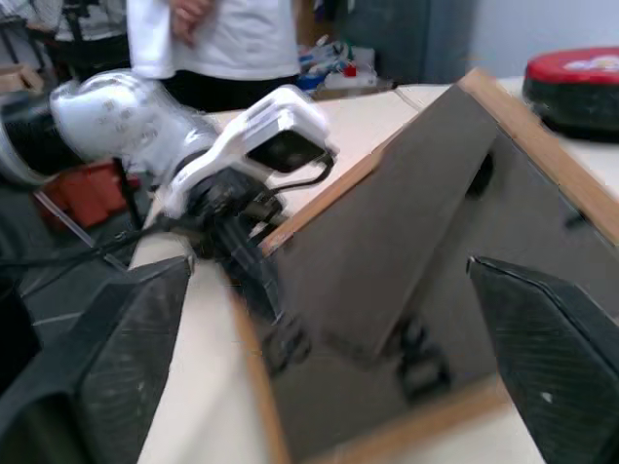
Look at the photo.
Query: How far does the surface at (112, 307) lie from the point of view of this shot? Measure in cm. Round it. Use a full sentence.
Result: The estimated depth of the surface at (112, 307) from the camera is 7 centimetres.
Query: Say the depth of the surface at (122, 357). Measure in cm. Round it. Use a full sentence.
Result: The camera sees the surface at (122, 357) at a depth of 6 centimetres.
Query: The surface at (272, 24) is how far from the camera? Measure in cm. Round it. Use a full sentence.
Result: Measured from the camera, the surface at (272, 24) is 90 centimetres away.
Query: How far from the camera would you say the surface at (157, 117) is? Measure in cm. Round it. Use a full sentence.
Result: Relative to the camera, the surface at (157, 117) sits at a depth of 28 centimetres.
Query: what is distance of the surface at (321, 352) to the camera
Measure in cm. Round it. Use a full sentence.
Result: The camera sees the surface at (321, 352) at a depth of 18 centimetres.
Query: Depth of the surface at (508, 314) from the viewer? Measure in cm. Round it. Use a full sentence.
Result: The distance from the camera to the surface at (508, 314) is 8 centimetres.
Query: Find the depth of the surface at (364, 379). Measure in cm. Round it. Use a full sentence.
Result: The camera is separated from the surface at (364, 379) by 16 centimetres.
